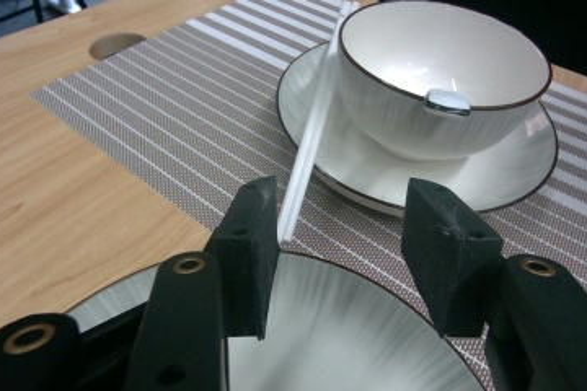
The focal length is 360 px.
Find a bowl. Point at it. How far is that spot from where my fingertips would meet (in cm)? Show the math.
Where the fingertips would meet: pixel (340, 219), depth ~ 11.4 cm
Bowl: pixel (445, 74), depth ~ 23.5 cm
Forward = object depth - fingertip depth = 23.5 - 11.4 = 12.1 cm
Right of the fingertips ~ 8.1 cm
Down from the fingertips ~ -8.9 cm
Straight-line distance = sqrt(forward**2 + right**2 + down**2) = sqrt(12.1**2 + 8.1**2 + (-8.9)**2) = 17.1 cm
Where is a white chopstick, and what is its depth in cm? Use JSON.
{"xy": [304, 165], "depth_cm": 18.2}
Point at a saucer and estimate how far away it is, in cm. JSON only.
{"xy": [493, 178], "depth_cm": 22.1}
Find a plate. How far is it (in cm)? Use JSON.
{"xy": [349, 341], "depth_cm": 14.5}
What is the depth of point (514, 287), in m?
0.065
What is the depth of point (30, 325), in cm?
5.7
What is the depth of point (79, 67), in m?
0.287
